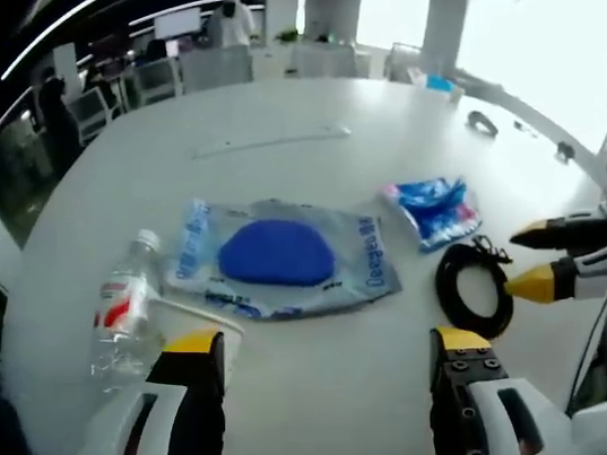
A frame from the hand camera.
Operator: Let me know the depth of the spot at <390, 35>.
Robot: 245.6cm.
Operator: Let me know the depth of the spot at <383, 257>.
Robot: 21.1cm.
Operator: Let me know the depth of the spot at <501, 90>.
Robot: 136.3cm.
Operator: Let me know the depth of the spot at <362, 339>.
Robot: 17.7cm.
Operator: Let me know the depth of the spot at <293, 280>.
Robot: 20.8cm.
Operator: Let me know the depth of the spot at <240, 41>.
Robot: 181.5cm.
